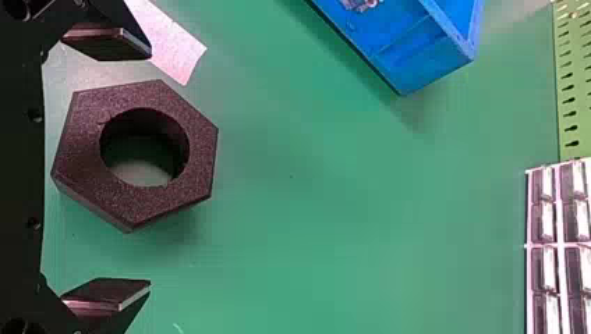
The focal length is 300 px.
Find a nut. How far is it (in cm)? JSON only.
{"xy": [77, 131], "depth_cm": 16.3}
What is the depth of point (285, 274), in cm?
26.8
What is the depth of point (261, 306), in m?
0.249
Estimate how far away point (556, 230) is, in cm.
49.5
